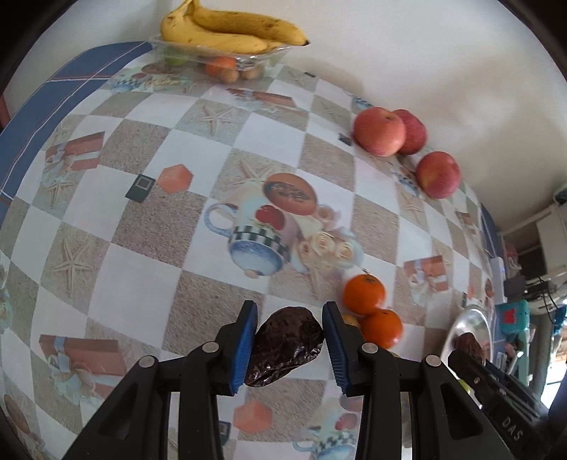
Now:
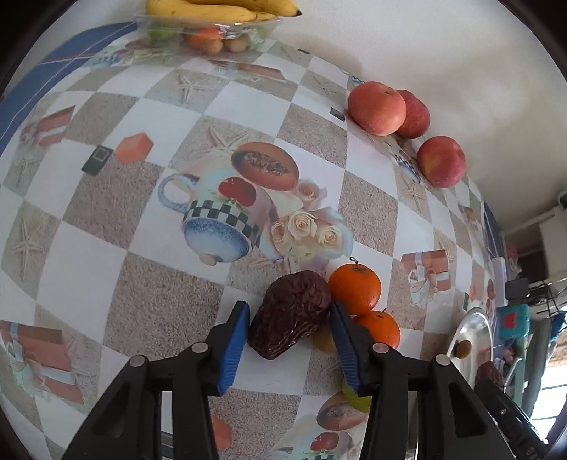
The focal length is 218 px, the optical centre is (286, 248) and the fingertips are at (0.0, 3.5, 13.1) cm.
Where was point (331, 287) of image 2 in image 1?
[347, 292]
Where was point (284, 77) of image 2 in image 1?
[296, 105]
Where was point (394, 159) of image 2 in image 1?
[395, 177]
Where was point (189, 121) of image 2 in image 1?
[222, 153]
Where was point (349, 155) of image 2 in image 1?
[357, 179]
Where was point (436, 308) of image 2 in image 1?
[435, 306]
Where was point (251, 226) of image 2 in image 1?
[283, 246]
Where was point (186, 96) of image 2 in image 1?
[215, 129]
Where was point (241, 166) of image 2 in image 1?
[271, 196]
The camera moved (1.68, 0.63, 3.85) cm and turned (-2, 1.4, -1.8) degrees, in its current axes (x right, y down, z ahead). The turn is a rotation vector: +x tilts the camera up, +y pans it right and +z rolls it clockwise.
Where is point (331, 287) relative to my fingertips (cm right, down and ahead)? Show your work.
Same point in image 1: (347, 292)
Lens distortion: too large to triangulate
Depth by eye: about 13.7 cm
Right of the camera = (x - centre x) * depth / focal length = (331 - 286) * 13.7 / 218 = 2.8 cm
Down from the camera = (y - centre y) * depth / focal length = (287 - 248) * 13.7 / 218 = 2.5 cm
From the fingertips = (right, down, depth) - fingertips = (2.8, 2.5, 13.7) - (0.0, 3.5, 13.1) = (2.8, -1.0, 0.6) cm
Would the fingertips close on that exact spot? maybe
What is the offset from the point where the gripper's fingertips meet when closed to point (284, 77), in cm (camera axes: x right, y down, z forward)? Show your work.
Same point in image 1: (296, 105)
Lens distortion: too large to triangulate
Depth by eye: about 20.9 cm
Right of the camera: about -0.3 cm
Down from the camera: about -21.3 cm
From the fingertips = (right, down, depth) - fingertips = (-0.3, -21.3, 20.9) - (0.0, 3.5, 13.1) = (-0.3, -24.8, 7.8) cm
Would the fingertips close on that exact spot? no
